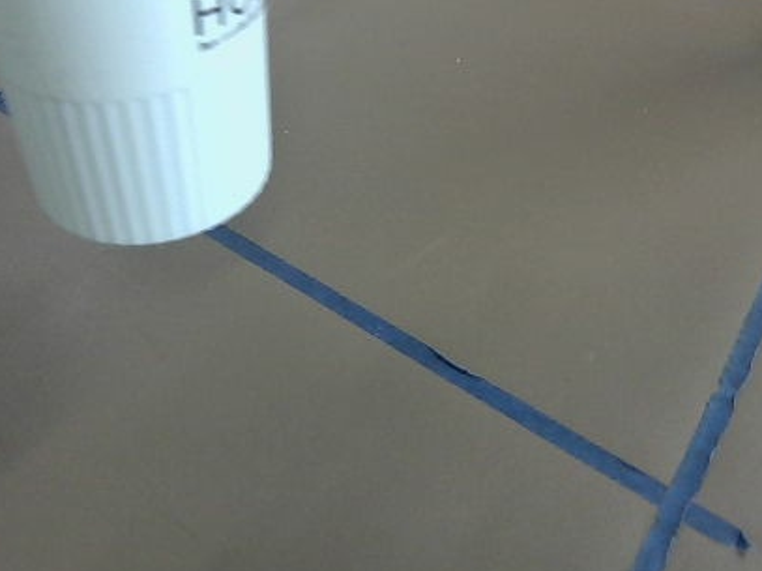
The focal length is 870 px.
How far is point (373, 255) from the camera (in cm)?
41.2
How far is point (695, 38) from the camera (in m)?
0.57
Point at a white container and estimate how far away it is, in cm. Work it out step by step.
Position in the image: (128, 36)
Opposite edges: (2, 86), (264, 1)
Span in the image = sqrt((264 - 2)^2 + (86 - 1)^2) = 275 px
Real span ≈ 8.2 cm
Distance from the camera = focal length * real span / span in the image = 870 * 8.2 / 275 = 25.9 cm
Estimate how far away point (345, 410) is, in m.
0.35
